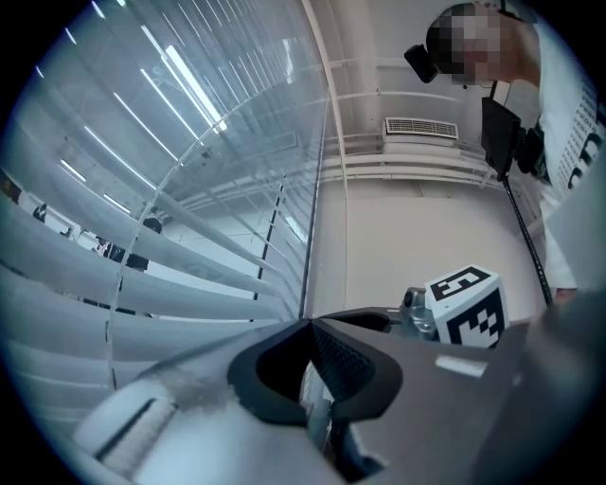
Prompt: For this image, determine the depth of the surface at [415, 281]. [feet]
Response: 4.2

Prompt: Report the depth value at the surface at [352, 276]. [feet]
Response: 4.7

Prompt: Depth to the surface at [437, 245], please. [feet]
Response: 4.5

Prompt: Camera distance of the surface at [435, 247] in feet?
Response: 4.5

